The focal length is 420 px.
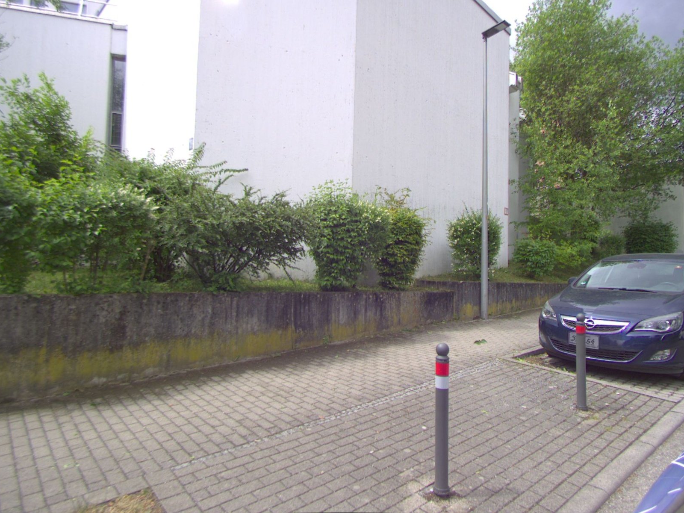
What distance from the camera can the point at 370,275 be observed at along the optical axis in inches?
343

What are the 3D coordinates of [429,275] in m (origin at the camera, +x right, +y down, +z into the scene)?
(2.06, 0.42, 9.97)

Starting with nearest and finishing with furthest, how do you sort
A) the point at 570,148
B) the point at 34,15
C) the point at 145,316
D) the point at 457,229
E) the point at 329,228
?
the point at 34,15 → the point at 145,316 → the point at 329,228 → the point at 457,229 → the point at 570,148

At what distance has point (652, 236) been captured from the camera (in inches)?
723

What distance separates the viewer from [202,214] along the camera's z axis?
18.1ft

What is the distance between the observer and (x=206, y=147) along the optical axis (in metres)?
7.80

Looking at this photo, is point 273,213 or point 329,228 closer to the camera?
point 273,213

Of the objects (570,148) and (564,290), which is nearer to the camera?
(564,290)

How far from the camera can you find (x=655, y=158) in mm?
15286

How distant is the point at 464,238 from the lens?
369 inches

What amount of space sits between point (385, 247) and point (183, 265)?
12.0ft

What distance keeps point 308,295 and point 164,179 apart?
269 cm

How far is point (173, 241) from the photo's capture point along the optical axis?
196 inches

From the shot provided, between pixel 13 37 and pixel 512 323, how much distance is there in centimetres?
851

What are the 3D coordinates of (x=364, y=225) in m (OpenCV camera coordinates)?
(0.37, -0.47, 6.76)

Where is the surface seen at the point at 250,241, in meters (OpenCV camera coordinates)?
(-1.20, -0.19, 5.56)

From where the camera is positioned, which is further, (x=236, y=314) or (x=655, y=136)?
(x=655, y=136)

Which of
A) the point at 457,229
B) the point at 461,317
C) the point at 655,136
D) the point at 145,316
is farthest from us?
the point at 655,136

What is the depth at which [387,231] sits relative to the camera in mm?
7669

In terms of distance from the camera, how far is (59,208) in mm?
4248

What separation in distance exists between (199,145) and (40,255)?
9.20 ft

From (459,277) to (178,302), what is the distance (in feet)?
22.7

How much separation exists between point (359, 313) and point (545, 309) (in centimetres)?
281
